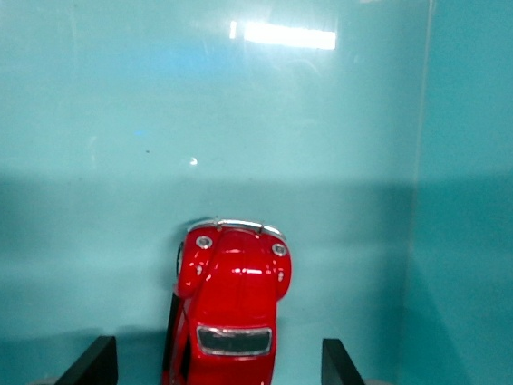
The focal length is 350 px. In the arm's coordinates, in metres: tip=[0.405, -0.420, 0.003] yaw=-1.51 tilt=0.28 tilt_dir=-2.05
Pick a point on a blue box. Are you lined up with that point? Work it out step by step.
Blue box: at (62, 136)
Spot straight below the gripper: (221, 346)
Offset right in the image ≈ -0.057 m
Offset up in the image ≈ 0.097 m
Image right, in the arm's axes = (cos(yaw), sin(yaw)) = (cos(-1.51), sin(-1.51)) = (0.061, -0.998)
Image up, in the arm's axes = (-sin(yaw), cos(yaw)) = (0.998, 0.061)
Move = offset right * image right + offset up * image up = -0.057 * (0.061, -0.998) + 0.097 * (0.998, 0.061) = (0.093, 0.063) m
New position = tip + move = (0.405, -0.420) + (0.093, 0.063) = (0.498, -0.357) m
Distance to move = sqrt(0.093^2 + 0.063^2) = 0.112 m
Lined up (within 0.02 m)? 0.112 >= 0.02, so no
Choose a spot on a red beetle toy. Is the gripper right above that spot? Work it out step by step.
Red beetle toy: at (229, 326)
Spot straight below the gripper: (221, 346)
Offset right in the image ≈ -0.001 m
Offset up in the image ≈ 0.027 m
Image right, in the arm's axes = (cos(yaw), sin(yaw)) = (cos(-1.51), sin(-1.51)) = (0.061, -0.998)
Image up, in the arm's axes = (-sin(yaw), cos(yaw)) = (0.998, 0.061)
Move = offset right * image right + offset up * image up = -0.001 * (0.061, -0.998) + 0.027 * (0.998, 0.061) = (0.027, 0.003) m
New position = tip + move = (0.405, -0.420) + (0.027, 0.003) = (0.432, -0.417) m
Distance to move = sqrt(0.027^2 + 0.003^2) = 0.027 m
Lined up (within 0.02 m)? 0.027 >= 0.02, so no
